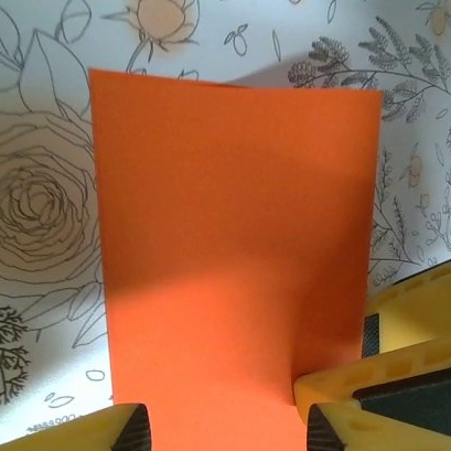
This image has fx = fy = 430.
The approach-axis offset between the TCP and the orange paper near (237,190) is 5.3 cm.
In the left-right direction, the orange paper is displaced from the claw by 0.3 cm to the right.
In my own camera frame, to point at the orange paper I have to go up.
